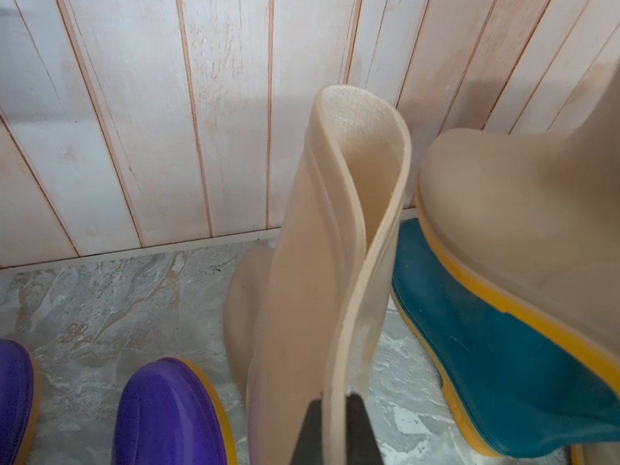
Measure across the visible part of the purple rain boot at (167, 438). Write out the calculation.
True span ≈ 7.8 cm
Opposite edges: (114, 438), (232, 438)
Apparent span = 232 − 114 = 118 px
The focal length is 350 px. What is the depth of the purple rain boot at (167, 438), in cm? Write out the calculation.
Depth = focal length × true span / apparent span = 350 × 7.8 / 118 = 23.1 cm
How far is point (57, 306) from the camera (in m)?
0.337
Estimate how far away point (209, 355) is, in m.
0.332
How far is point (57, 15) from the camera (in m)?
0.238
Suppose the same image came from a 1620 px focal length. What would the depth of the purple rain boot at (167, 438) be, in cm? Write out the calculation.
Depth = focal length × true span / apparent span = 1620 × 7.8 / 118 = 107.1 cm
